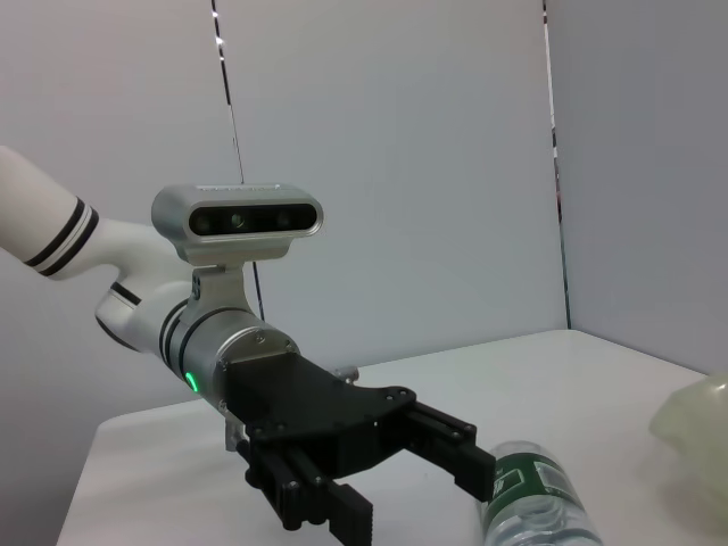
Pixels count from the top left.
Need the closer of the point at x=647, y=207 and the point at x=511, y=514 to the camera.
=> point at x=511, y=514
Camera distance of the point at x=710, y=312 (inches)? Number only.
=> 26.1
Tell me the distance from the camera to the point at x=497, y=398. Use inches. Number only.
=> 26.9
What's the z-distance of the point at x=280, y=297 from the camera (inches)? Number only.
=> 32.4
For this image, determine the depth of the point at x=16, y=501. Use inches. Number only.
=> 30.9
